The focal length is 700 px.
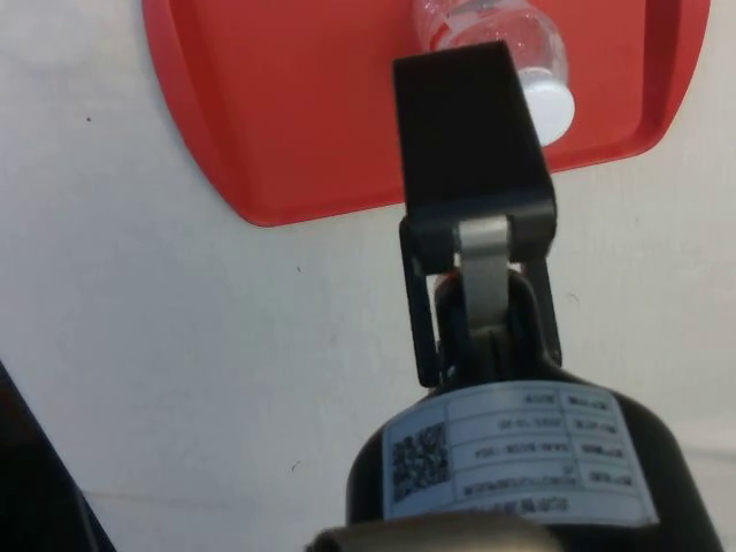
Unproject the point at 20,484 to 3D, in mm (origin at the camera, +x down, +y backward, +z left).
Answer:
(432, -1552, 770)

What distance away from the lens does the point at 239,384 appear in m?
0.687

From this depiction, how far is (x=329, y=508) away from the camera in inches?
31.20

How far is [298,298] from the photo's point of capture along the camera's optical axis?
0.638 m

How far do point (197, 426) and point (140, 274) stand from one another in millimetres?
184

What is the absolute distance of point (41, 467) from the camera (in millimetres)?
1569

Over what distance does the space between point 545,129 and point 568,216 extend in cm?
28.4

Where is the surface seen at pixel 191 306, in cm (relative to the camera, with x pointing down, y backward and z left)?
(1.7, -63.4, 16.2)

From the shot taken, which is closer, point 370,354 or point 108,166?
point 108,166

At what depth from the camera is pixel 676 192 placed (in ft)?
1.990

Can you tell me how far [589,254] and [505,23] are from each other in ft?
1.013

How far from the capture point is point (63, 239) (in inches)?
23.23

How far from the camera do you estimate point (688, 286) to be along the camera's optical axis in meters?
0.661

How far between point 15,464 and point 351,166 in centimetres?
137.1

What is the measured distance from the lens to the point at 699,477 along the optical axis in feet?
2.640

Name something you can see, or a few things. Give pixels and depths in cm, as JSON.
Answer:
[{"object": "bottle", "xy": [505, 30], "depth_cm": 37.1}, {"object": "tray", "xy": [286, 102], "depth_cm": 53.6}]

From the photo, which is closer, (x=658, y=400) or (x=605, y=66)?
(x=605, y=66)

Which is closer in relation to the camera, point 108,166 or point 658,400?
point 108,166
